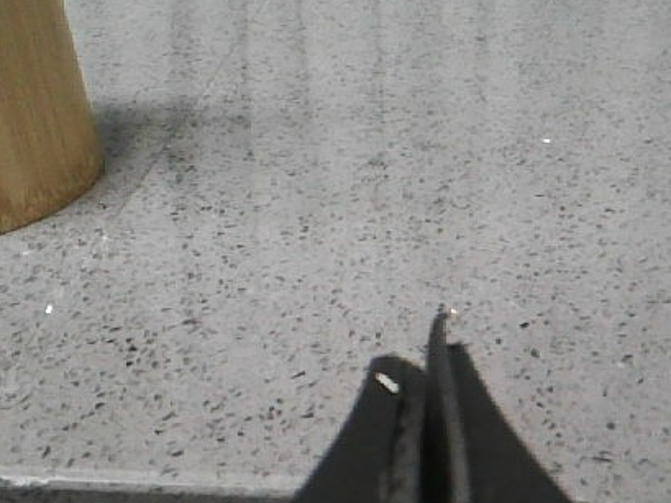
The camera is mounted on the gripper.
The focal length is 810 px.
Prompt: Need depth of the spot at (179, 122) from the camera. In inches, please. Roughly is fine. Number only.
Response: 13

Prompt: checking depth order, the spot at (263, 341) or the spot at (114, 110) nearer the camera?
Response: spot at (263, 341)

Prompt: What's the z-distance of the spot at (387, 248) from the camera? In inches, please. Roughly is fine. Number only.
Response: 10

